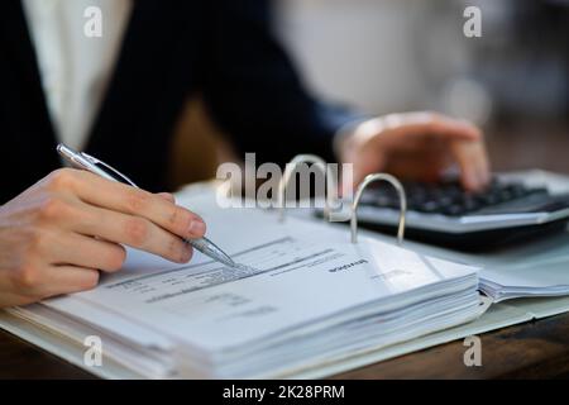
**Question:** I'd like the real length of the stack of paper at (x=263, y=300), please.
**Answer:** 28.2 cm

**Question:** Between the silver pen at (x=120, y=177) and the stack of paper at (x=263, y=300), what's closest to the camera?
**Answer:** the stack of paper

